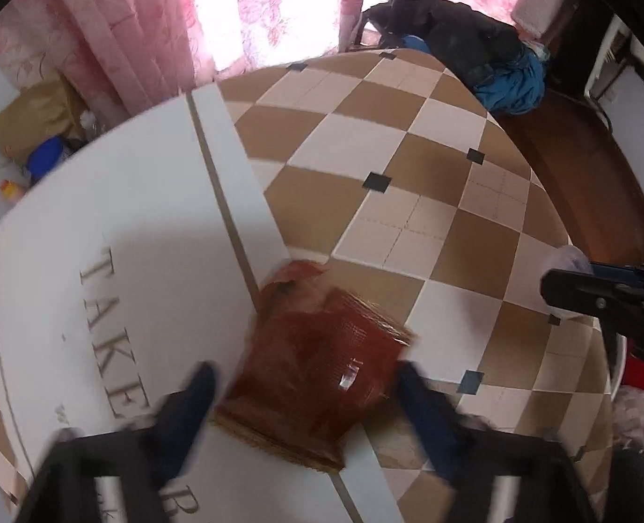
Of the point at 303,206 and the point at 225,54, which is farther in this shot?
the point at 225,54

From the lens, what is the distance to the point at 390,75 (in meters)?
0.189

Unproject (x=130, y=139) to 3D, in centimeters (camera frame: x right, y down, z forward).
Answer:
(-13.4, -9.1, 15.9)

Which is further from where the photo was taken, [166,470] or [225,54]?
[225,54]

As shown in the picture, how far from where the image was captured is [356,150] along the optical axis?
0.524 feet

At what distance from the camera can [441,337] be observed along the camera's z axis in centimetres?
12.9

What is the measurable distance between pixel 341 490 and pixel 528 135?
3.822ft

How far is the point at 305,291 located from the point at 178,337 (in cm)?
6.7

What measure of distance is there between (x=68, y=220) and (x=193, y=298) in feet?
0.403

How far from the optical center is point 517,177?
0.167 metres

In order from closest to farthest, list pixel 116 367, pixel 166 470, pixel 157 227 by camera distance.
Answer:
1. pixel 166 470
2. pixel 116 367
3. pixel 157 227

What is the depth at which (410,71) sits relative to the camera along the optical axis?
0.639 ft

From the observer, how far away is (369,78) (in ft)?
0.604

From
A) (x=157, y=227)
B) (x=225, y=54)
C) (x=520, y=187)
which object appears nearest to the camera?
(x=157, y=227)

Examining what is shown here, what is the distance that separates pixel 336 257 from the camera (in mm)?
138

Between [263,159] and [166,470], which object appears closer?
[166,470]

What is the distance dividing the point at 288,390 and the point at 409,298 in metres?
0.073

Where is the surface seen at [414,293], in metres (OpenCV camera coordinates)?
(0.045, 0.015, 0.135)

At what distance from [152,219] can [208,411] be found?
11.0 cm

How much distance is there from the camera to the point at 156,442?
0.057 meters

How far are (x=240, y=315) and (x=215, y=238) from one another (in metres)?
0.042

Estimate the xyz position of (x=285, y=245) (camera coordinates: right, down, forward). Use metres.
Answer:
(-0.018, -0.008, 0.139)

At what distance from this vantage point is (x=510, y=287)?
13.8cm
